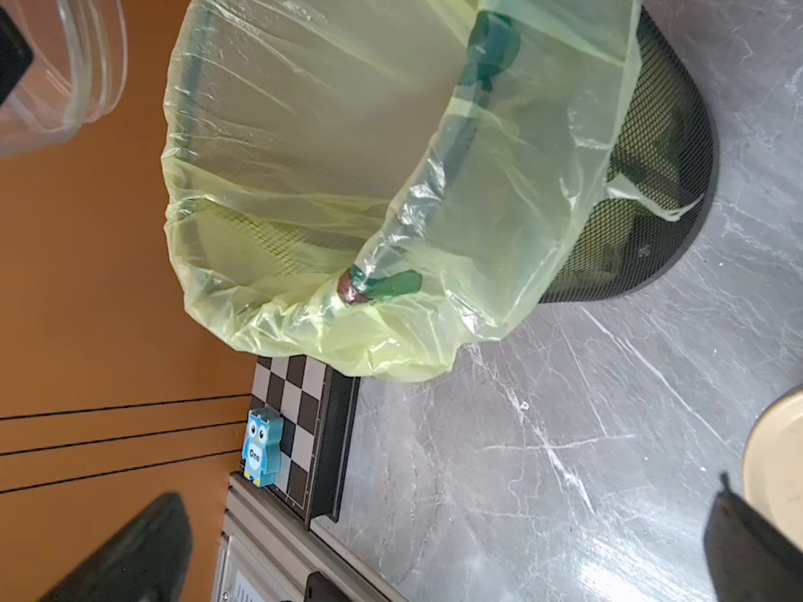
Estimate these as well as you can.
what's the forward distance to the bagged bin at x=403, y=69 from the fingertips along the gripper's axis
Around 0.288 m forward.
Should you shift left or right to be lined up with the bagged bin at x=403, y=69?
Left!
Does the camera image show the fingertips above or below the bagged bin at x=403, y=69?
The fingertips appear below the bagged bin at x=403, y=69 in the camera image.
